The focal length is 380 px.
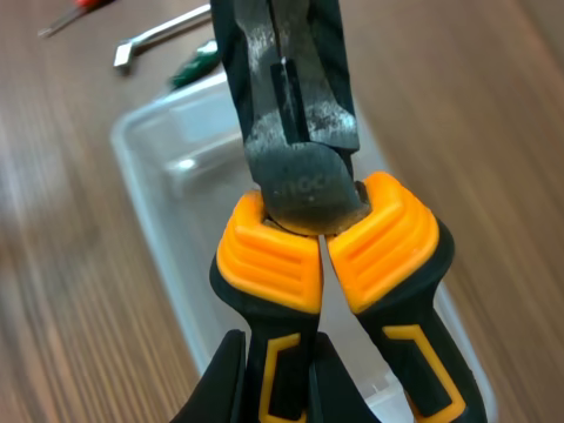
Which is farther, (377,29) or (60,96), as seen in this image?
(377,29)

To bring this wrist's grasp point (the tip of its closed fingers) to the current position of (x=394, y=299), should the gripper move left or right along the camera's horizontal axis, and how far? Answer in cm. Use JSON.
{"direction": "right", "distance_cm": 2.2}

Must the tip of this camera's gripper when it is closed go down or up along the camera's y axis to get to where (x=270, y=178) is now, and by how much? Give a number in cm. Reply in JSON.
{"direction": "up", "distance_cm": 4.1}

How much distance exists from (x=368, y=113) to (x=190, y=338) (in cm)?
29.2

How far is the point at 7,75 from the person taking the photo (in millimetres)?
393

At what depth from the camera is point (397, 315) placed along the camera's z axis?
0.072 meters

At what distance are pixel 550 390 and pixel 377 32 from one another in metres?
0.411

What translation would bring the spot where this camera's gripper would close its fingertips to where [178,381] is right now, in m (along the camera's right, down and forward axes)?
(-0.095, 0.122, 0.254)

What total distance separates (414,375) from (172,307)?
31.8 cm

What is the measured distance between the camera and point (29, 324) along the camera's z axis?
35.0 cm

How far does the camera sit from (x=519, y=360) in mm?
373

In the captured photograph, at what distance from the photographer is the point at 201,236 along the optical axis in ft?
1.226

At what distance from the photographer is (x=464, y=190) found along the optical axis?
1.316 feet

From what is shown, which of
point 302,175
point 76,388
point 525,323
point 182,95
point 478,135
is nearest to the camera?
point 302,175

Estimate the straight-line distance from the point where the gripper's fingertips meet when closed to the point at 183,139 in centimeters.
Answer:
29.2

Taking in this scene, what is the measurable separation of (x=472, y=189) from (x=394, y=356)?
376 millimetres

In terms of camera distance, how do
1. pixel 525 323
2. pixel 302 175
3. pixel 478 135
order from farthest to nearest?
pixel 478 135, pixel 525 323, pixel 302 175

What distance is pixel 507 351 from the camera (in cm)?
37.3

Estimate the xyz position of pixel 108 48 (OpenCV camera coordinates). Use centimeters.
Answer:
(-18.6, -17.5, 40.5)

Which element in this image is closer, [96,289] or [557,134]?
[96,289]

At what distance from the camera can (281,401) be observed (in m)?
0.078

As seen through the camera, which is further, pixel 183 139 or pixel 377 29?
pixel 377 29

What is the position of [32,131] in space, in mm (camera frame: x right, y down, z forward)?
(-255, -82, 384)

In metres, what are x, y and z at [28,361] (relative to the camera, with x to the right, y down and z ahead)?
(-0.232, 0.137, 0.344)

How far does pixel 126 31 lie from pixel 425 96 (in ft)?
1.099

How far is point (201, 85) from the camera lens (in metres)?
0.303

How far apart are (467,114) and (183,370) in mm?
394
